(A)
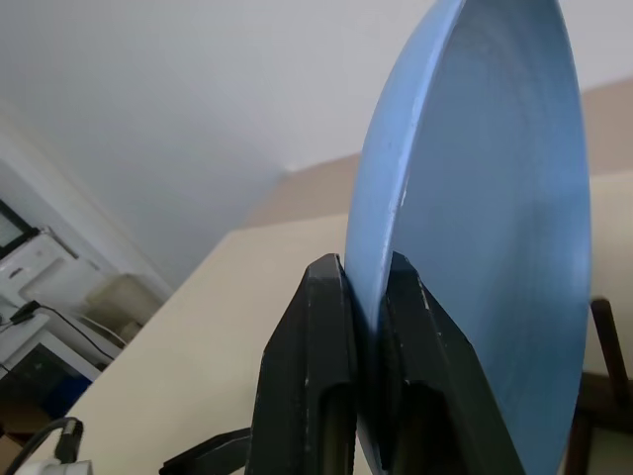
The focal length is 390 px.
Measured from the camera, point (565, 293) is 191 millimetres away.
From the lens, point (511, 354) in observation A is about 175 millimetres away.
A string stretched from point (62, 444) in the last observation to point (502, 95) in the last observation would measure 267 millimetres.
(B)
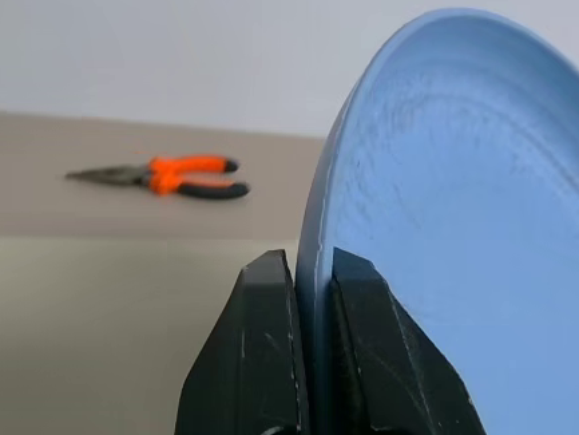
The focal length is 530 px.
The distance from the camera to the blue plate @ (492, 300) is 151 millimetres.
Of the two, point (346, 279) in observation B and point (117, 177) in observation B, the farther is point (117, 177) in observation B.
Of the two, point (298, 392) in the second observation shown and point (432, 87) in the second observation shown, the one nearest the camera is point (298, 392) in the second observation shown.
